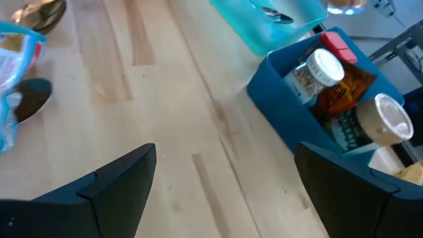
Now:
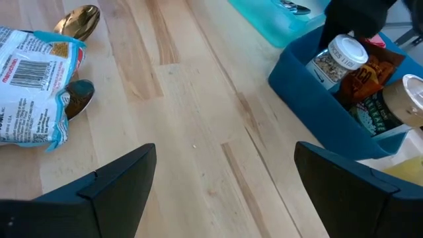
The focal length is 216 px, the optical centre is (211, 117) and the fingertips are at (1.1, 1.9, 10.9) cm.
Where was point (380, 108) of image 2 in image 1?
[353, 125]
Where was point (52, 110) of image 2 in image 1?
out of view
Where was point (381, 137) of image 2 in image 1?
[352, 153]
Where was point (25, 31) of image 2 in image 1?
out of view
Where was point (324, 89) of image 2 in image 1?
[300, 103]
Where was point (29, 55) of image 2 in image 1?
out of view
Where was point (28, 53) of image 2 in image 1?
out of view
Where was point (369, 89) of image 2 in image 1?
[344, 105]
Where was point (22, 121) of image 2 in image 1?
out of view
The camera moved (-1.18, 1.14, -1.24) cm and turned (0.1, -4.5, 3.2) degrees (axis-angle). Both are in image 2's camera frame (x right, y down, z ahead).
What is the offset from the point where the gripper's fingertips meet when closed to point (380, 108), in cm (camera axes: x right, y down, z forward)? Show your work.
Match in image 1: (353, 125)
Lens distortion: small
With the camera's turn undone = (353, 125) rotated by (-0.1, 4.5, -3.2) degrees = (379, 117)
Shift in y = 117 - 108 = 9 px, too small to triangulate
Estimated depth ≈ 26.3 cm
Right of the camera ≈ 20.9 cm
Down from the camera ≈ -1.2 cm
From the fingertips = (right, down, depth) - fingertips = (20.9, -1.2, 26.3) - (1.1, 1.9, 10.9) = (19.8, -3.1, 15.4) cm
Between the fingers? no
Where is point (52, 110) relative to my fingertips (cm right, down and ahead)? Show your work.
Match in image 1: out of view, so can't triangulate
Estimated depth ≈ 18.1 cm
Right of the camera ≈ -13.5 cm
Down from the camera ≈ -0.6 cm
From the fingertips = (right, down, depth) - fingertips = (-13.5, -0.6, 18.1) - (1.1, 1.9, 10.9) = (-14.6, -2.5, 7.2) cm
Between the fingers? no
